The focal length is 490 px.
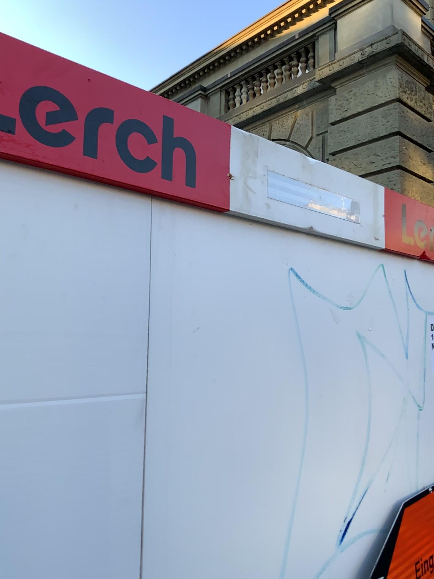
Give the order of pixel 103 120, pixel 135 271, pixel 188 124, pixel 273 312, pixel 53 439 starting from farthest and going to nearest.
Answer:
pixel 273 312
pixel 188 124
pixel 135 271
pixel 103 120
pixel 53 439

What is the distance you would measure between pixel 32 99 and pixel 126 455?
48cm

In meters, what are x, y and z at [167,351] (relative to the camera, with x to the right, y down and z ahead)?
(-0.07, 0.09, 0.73)

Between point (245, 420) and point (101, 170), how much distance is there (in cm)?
47

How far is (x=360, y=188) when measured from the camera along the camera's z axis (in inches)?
43.0

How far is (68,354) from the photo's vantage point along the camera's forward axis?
24.7 inches

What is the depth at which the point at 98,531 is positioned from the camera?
0.64 m

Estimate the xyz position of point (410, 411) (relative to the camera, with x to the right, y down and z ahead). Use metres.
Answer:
(0.47, 0.30, 1.19)

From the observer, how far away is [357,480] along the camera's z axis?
3.41 feet

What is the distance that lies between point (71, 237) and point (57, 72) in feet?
0.70

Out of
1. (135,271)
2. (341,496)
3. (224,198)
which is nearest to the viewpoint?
(135,271)

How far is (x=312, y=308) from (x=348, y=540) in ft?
1.59

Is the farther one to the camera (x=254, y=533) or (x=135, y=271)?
(x=254, y=533)

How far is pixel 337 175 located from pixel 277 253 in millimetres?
273

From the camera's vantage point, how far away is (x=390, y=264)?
3.94 ft

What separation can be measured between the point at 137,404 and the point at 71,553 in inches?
7.8

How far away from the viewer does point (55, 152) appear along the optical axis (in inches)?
23.9

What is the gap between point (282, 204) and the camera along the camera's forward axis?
35.7 inches

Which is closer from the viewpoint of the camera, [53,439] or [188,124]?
[53,439]

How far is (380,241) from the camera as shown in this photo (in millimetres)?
1128

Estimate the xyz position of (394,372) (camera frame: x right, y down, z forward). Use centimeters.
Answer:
(43, 20, 120)

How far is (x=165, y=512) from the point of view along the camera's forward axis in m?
0.71
